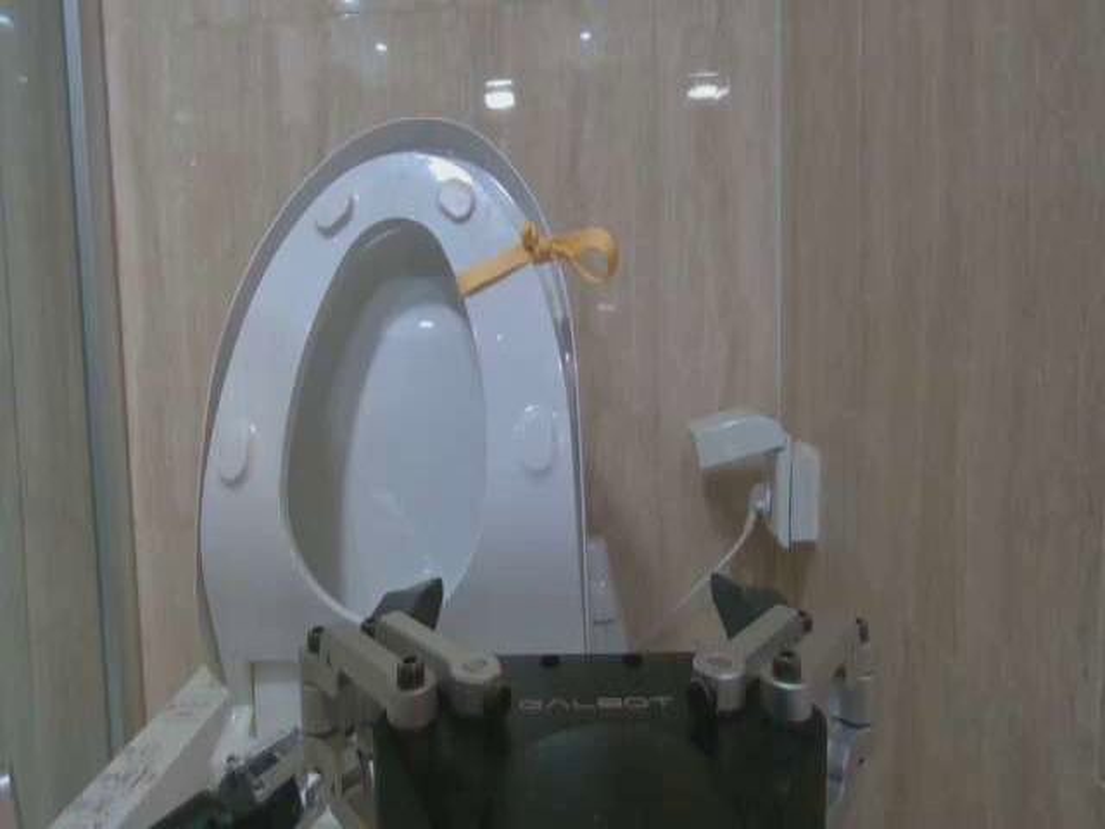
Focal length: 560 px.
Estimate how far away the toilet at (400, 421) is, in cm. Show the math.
True span ≈ 37.1 cm
Edge pixels: (206, 432), (577, 412)
Span in pixels = √((577 − 206)² + (432 − 412)²) = 372 px
Depth = focal length × true span ÷ span in pixels = 560 × 37.1 ÷ 372 = 55.8 cm
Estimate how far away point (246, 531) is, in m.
0.528
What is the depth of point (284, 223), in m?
0.606
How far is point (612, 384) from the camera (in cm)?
86.2
